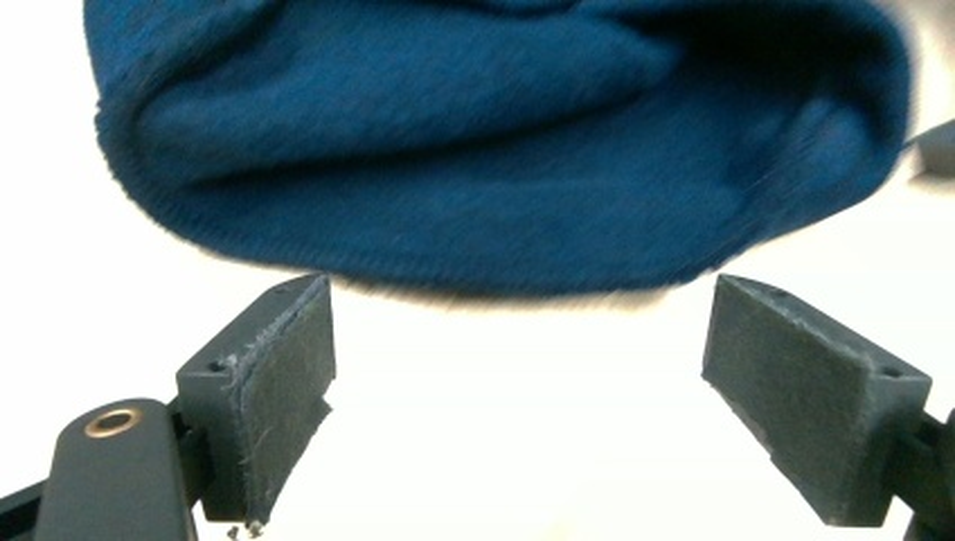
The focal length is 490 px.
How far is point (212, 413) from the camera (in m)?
0.06
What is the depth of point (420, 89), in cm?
13.5
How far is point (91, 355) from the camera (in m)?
0.13
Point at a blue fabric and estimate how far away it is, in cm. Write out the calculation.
Position in the image: (496, 136)
Edges: (102, 149), (899, 149)
Apparent size = 899 − 102 = 797 px
Real size ≈ 23.1 cm
Distance = focal length × real size ÷ apparent size = 490 × 23.1 ÷ 797 = 14.2 cm
